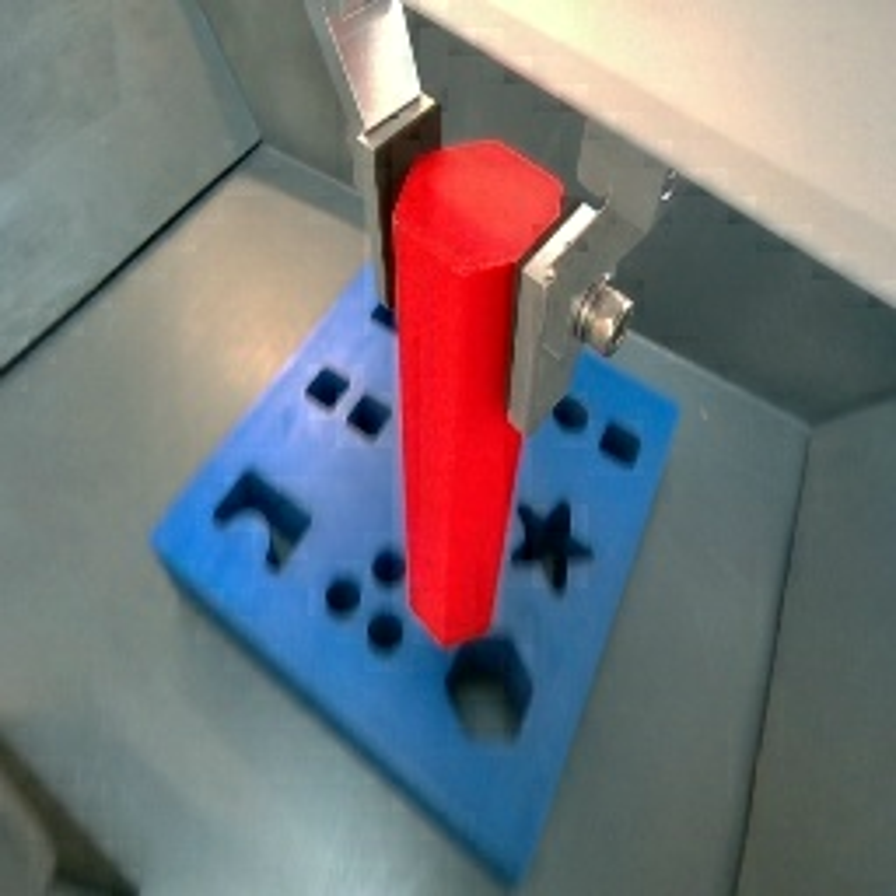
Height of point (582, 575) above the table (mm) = 48
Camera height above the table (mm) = 312
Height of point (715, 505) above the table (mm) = 0
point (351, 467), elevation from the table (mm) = 49
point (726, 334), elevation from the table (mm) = 31
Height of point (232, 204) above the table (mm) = 0
